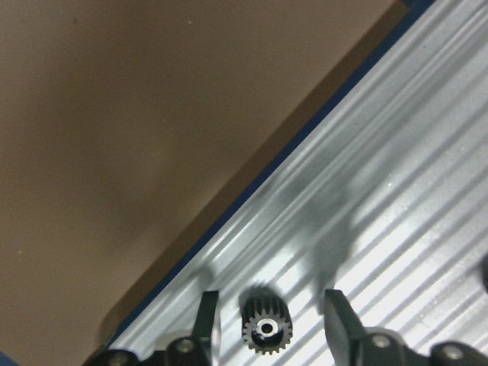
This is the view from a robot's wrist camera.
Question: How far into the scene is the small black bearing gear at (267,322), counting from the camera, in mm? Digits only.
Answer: 150

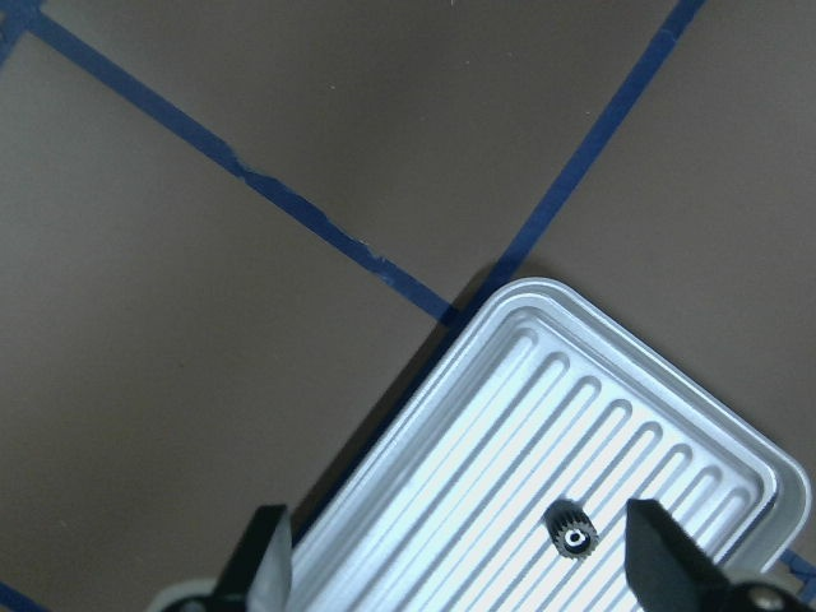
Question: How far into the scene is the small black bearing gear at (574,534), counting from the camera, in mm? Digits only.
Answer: 298

